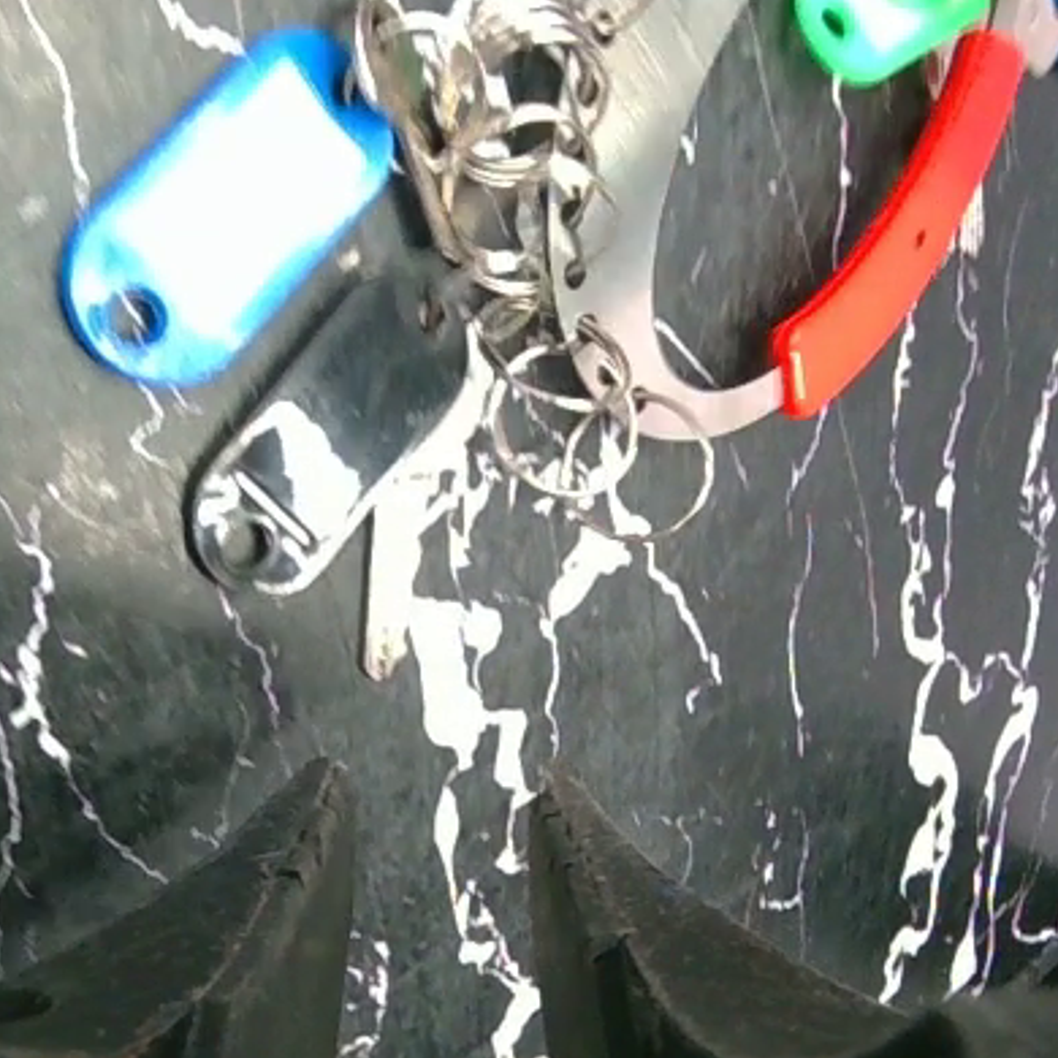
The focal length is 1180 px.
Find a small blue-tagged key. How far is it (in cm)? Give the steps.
Pixel: (199, 242)
Edges: (159, 142), (299, 282)
Size in the image = sqrt((299 - 159)^2 + (282 - 142)^2) = 198 px
Physical size ≈ 2.2 cm
Distance from the camera = focal length * physical size / size in the image = 1180 * 2.2 / 198 = 13.1 cm
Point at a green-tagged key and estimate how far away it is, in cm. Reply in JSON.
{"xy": [853, 52], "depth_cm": 18.8}
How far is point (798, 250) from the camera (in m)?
0.206
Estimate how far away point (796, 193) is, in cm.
20.2
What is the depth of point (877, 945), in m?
0.303
